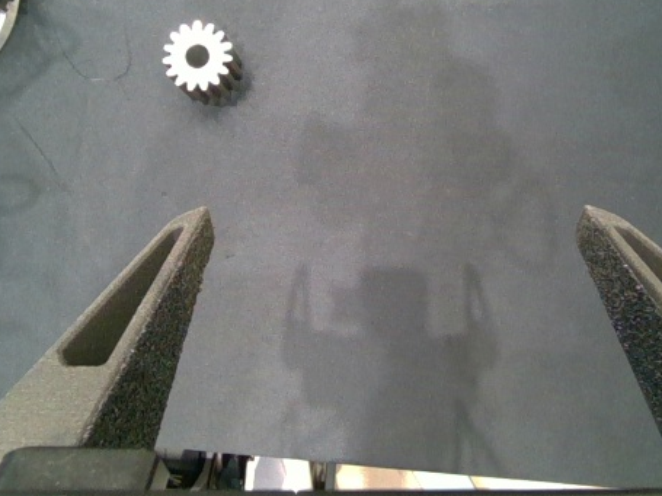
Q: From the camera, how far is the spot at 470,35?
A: 29.6 centimetres.
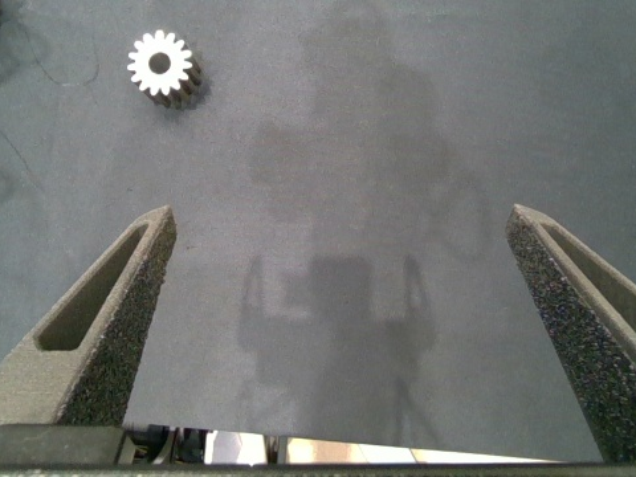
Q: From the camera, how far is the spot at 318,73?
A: 29.9 centimetres.
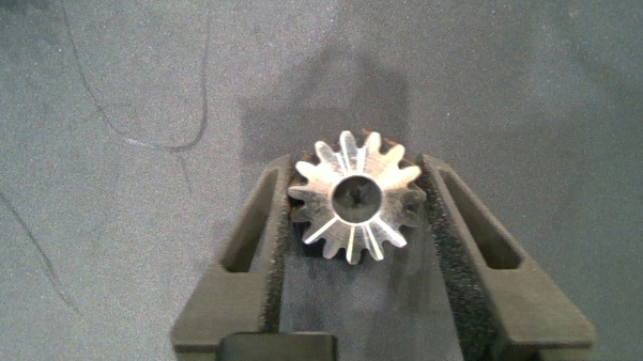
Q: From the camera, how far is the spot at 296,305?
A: 14.1 centimetres.
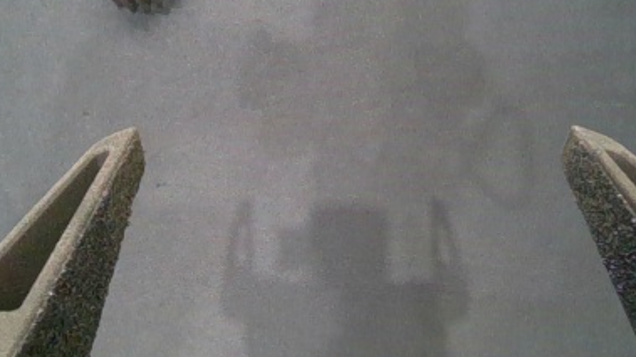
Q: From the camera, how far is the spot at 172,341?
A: 29.7 centimetres.
